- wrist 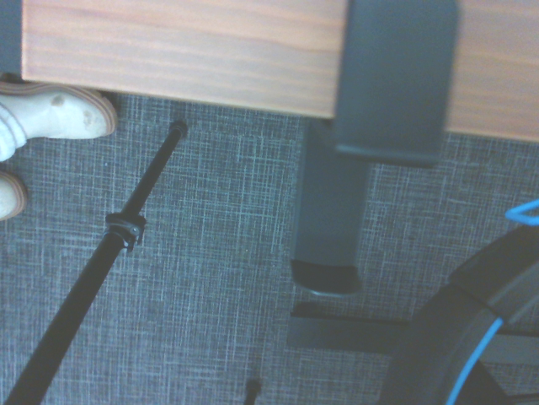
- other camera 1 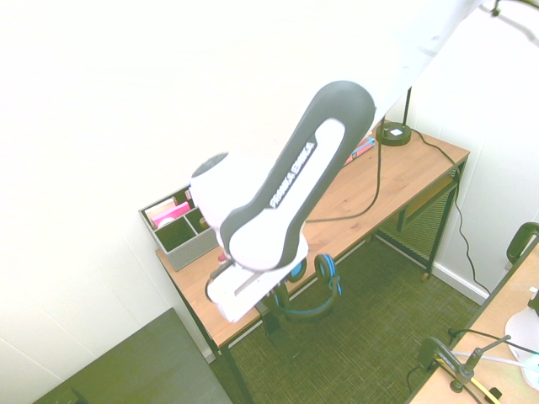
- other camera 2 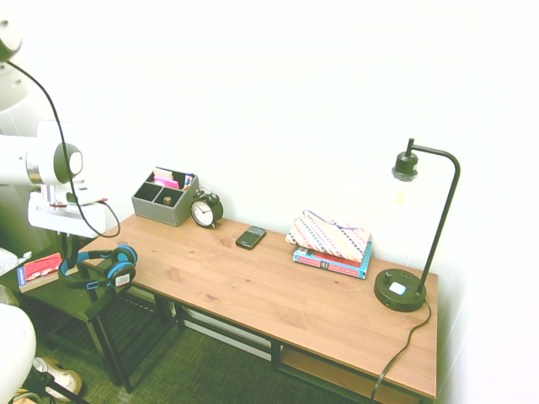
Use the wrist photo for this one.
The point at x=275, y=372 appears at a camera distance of 99.1 centimetres.
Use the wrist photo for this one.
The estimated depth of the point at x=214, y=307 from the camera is 95.1 centimetres.
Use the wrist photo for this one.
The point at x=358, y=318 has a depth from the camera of 97.1 centimetres.
